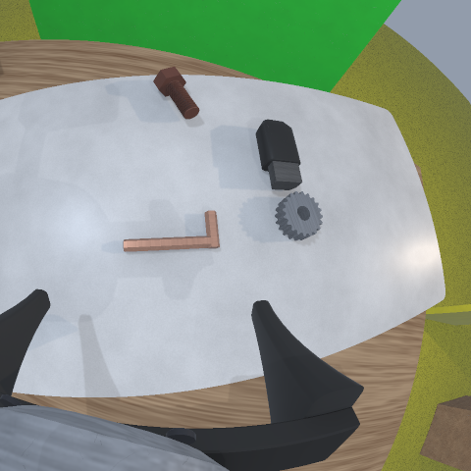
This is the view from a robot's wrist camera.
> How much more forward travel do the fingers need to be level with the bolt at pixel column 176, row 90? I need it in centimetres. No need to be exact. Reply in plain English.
Counting only the direction the gripper points, the bolt at pixel column 176, row 90 is ahead of the jaw tips by 9 cm.
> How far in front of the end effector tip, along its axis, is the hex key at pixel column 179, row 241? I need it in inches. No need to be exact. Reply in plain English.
To be level with the hex key at pixel column 179, row 241, the gripper must still advance 2 in.
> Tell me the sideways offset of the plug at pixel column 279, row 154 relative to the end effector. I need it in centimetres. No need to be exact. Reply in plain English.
The side offset from the fingertips to the plug at pixel column 279, row 154 works out to 7 cm right.
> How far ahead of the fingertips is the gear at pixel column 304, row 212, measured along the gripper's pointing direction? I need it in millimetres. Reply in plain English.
To be level with the gear at pixel column 304, row 212, the gripper must still advance 64 mm.
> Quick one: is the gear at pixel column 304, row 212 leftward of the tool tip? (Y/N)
N
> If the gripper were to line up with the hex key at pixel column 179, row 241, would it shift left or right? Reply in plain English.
In the photo, the hex key at pixel column 179, row 241 is found to the right of the gripper.
